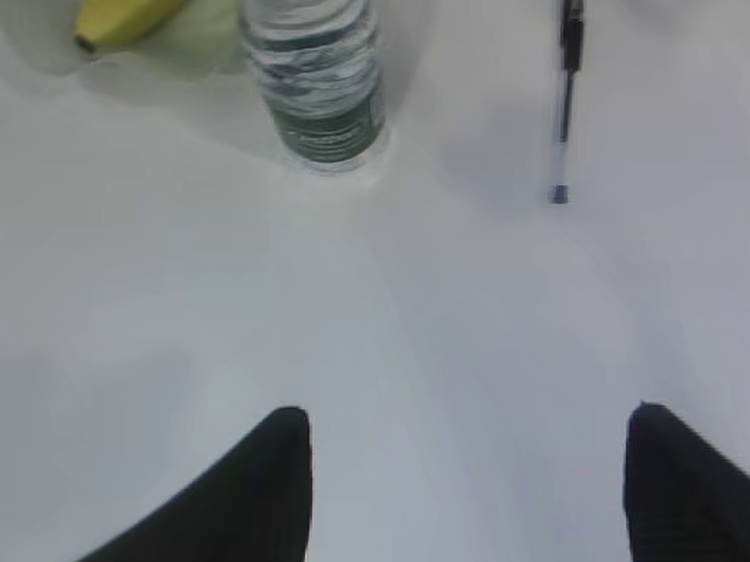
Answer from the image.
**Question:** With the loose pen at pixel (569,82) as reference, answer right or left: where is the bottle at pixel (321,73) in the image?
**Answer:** left

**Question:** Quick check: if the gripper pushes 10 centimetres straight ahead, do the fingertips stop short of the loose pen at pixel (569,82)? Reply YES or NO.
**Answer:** YES

